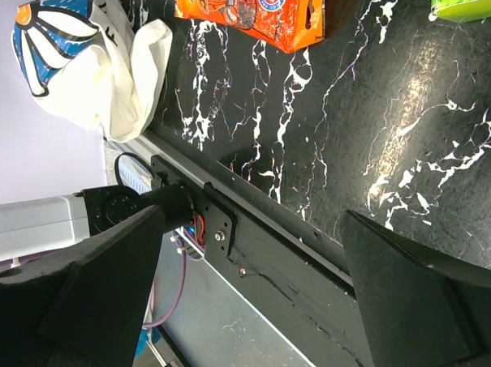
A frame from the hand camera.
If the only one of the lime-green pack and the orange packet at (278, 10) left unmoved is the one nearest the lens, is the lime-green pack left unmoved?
Yes
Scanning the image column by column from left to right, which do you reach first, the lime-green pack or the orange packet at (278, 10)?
The orange packet
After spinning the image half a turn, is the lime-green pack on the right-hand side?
No
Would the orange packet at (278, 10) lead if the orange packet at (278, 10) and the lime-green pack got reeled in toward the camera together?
No
